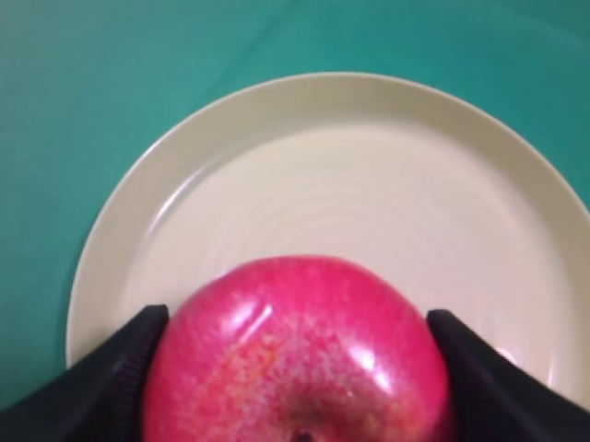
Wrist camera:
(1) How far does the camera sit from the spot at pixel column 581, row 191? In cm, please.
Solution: 19.1 cm
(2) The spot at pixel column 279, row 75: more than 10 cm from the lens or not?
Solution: yes
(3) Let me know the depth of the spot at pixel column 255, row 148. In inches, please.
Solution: 7.5 in
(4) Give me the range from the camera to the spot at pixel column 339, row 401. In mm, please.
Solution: 93 mm
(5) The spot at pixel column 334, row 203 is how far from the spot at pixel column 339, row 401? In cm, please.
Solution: 9.9 cm
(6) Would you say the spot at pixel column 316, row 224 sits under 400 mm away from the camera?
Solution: yes
